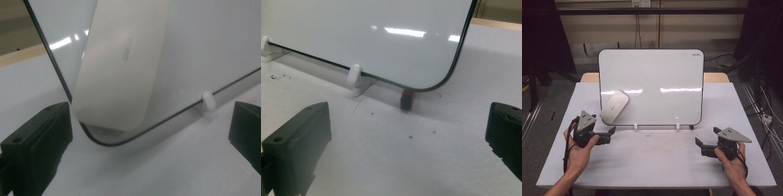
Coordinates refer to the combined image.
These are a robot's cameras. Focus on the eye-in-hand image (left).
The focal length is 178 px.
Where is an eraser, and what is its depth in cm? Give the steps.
Location: (122, 61)
Edges: (84, 51), (156, 69)
Size in the image = sqrt((156 - 84)**2 + (69 - 51)**2) = 74 px
Actual size ~ 6.6 cm
Depth = focal length * actual size / size in the image = 178 * 6.6 / 74 = 15.9 cm
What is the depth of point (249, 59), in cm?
22.7
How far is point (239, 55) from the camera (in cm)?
22.0
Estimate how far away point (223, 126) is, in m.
0.21
